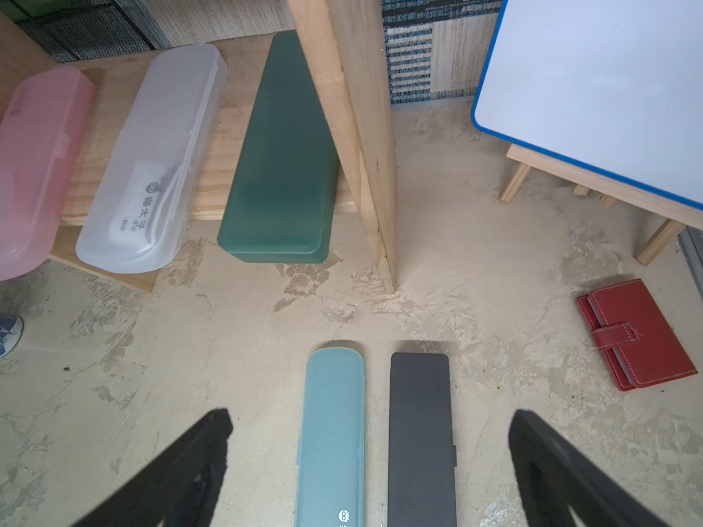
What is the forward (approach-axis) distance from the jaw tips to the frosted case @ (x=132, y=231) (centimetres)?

13.9

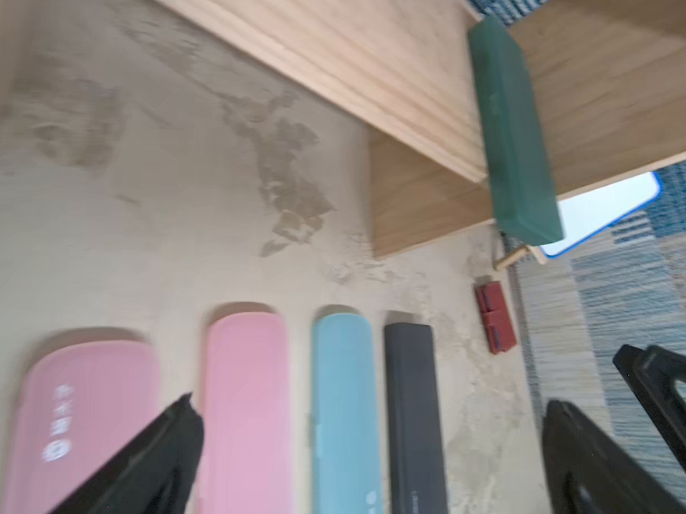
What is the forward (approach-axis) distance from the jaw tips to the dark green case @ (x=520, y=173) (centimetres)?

20.7

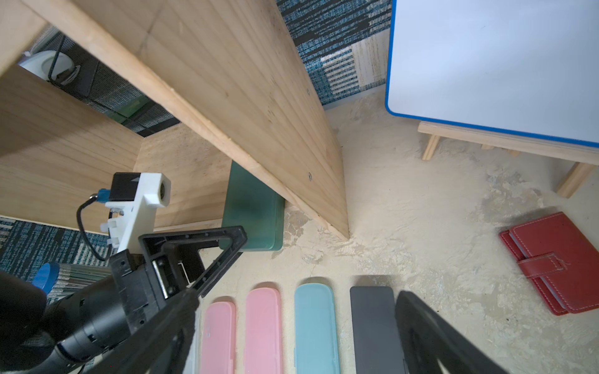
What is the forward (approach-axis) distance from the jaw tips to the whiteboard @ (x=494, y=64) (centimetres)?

23.0

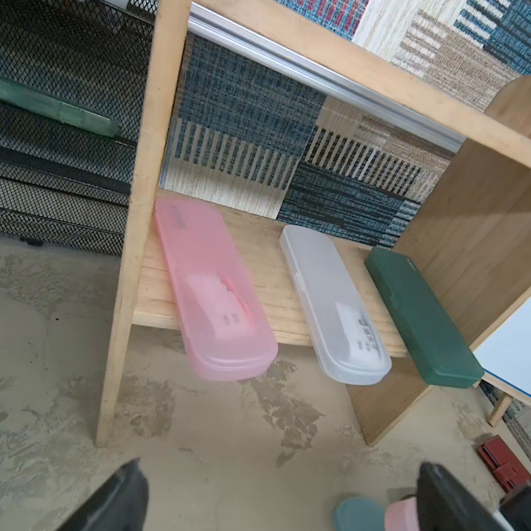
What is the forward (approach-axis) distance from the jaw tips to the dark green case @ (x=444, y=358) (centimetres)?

23.0

